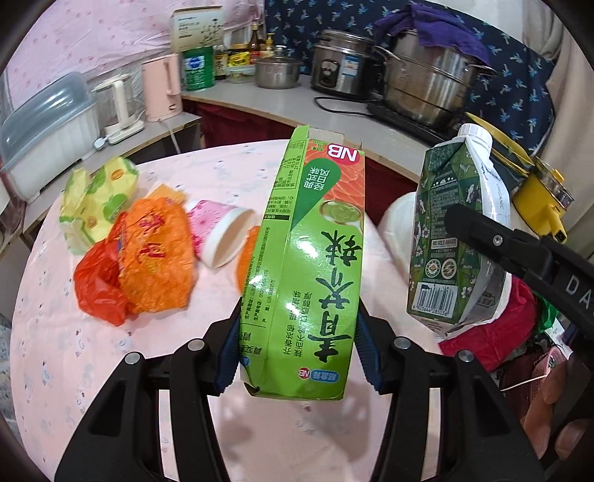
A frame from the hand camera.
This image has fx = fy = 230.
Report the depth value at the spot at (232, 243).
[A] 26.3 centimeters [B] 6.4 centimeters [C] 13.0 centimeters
[A] 26.3 centimeters
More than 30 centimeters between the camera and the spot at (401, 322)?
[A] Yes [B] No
[B] No
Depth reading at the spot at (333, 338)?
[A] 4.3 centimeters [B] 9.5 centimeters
[B] 9.5 centimeters
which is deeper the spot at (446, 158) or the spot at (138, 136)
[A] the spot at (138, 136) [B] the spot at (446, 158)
[A] the spot at (138, 136)
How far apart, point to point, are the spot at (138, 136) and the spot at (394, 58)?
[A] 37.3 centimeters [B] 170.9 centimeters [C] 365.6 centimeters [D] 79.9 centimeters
[D] 79.9 centimeters
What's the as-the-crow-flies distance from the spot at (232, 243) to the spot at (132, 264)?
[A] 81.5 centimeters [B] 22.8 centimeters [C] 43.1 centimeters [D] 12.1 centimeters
[D] 12.1 centimeters
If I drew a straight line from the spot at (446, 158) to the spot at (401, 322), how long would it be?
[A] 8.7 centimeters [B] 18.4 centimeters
[B] 18.4 centimeters
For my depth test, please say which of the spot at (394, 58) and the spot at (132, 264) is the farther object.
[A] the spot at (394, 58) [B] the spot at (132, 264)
[A] the spot at (394, 58)
